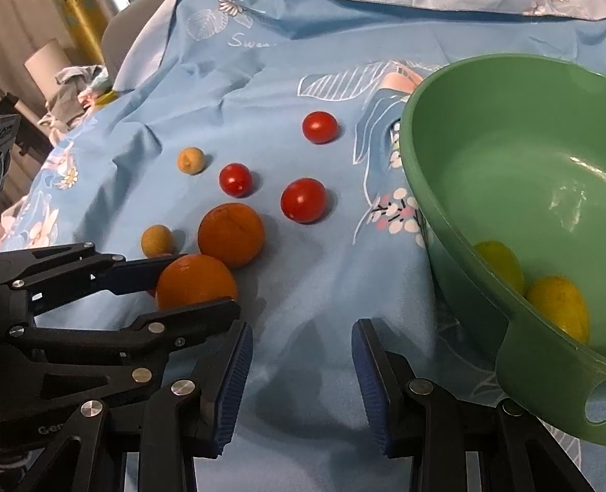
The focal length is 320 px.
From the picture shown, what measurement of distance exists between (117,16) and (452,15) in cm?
72.6

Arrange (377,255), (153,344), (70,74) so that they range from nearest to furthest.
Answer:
(153,344) → (377,255) → (70,74)

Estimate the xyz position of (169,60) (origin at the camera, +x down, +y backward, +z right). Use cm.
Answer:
(-35.5, -49.4, -25.6)

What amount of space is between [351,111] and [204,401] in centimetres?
25.4

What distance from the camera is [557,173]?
0.16 meters

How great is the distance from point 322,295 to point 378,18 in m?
0.49

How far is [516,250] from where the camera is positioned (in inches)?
5.84

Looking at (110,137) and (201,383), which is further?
(110,137)

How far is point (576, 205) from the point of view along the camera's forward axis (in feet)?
0.49

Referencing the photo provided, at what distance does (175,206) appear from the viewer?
25.9cm

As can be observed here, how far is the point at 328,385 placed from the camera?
121mm

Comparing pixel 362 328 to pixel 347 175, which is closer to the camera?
pixel 362 328

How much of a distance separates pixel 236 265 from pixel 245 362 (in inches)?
3.50

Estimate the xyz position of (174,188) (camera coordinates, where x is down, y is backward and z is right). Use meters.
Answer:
(-0.054, -0.276, -0.120)

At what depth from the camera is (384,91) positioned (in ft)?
0.74

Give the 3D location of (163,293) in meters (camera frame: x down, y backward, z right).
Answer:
(0.025, -0.155, -0.074)

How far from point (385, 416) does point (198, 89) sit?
38.7 cm

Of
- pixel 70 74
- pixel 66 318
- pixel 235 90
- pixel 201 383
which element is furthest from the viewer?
pixel 70 74

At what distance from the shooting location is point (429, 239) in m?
0.13

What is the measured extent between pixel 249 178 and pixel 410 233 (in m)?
0.14

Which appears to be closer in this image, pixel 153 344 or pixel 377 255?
pixel 153 344

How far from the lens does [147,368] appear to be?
9.9 centimetres

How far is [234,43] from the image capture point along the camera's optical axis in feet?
1.57
